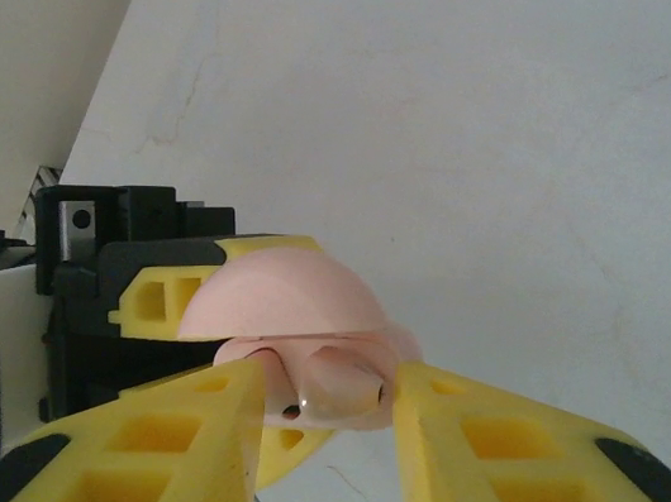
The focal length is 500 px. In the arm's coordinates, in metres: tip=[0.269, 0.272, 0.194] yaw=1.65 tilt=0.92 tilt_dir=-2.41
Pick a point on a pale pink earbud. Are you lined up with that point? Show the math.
Pale pink earbud: pixel (343, 388)
Going straight down, the gripper lands at: (328, 382)
Offset right in the picture: about 0.005 m
Offset up in the picture: about 0.000 m
Picture right, in the arm's axes = (cos(yaw), sin(yaw)) = (cos(1.65), sin(1.65)) = (-0.079, 0.997)
Picture up, in the arm's axes = (-sin(yaw), cos(yaw)) = (-0.997, -0.079)
Move = offset right * picture right + offset up * picture up = 0.005 * (-0.079, 0.997) + 0.000 * (-0.997, -0.079) = (0.000, 0.005) m
Target = tip + move = (0.269, 0.272) + (0.000, 0.005) = (0.269, 0.277) m
Length of the move = sqrt(0.000^2 + 0.005^2) = 0.005 m
Lined up (within 0.02 m)? 0.005 < 0.02, so yes
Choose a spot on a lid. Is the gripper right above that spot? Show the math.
Lid: pixel (286, 293)
Going straight down, the gripper lands at: (328, 382)
Offset right in the picture: about -0.006 m
Offset up in the picture: about 0.017 m
Picture right, in the arm's axes = (cos(yaw), sin(yaw)) = (cos(1.65), sin(1.65)) = (-0.079, 0.997)
Picture up, in the arm's axes = (-sin(yaw), cos(yaw)) = (-0.997, -0.079)
Move = offset right * picture right + offset up * picture up = -0.006 * (-0.079, 0.997) + 0.017 * (-0.997, -0.079) = (-0.016, -0.007) m
Target = tip + move = (0.269, 0.272) + (-0.016, -0.007) = (0.253, 0.265) m
Length of the move = sqrt((-0.016)^2 + (-0.007)^2) = 0.017 m
Lined up (within 0.02 m)? 0.017 < 0.02, so yes
